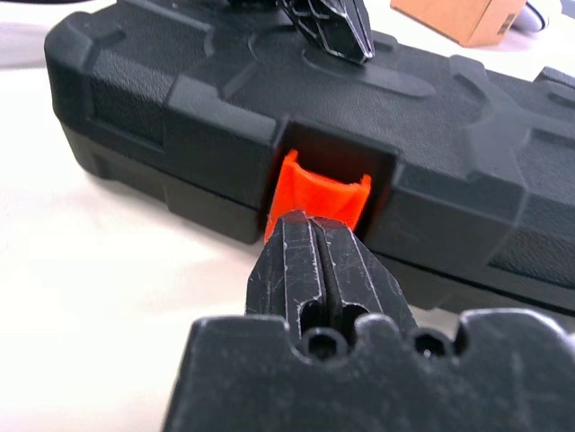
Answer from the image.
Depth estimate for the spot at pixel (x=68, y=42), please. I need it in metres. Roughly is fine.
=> approx. 0.13 m
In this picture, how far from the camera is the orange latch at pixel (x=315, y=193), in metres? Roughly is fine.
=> approx. 0.12 m
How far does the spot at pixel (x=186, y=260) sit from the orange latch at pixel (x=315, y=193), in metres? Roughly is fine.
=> approx. 0.07 m
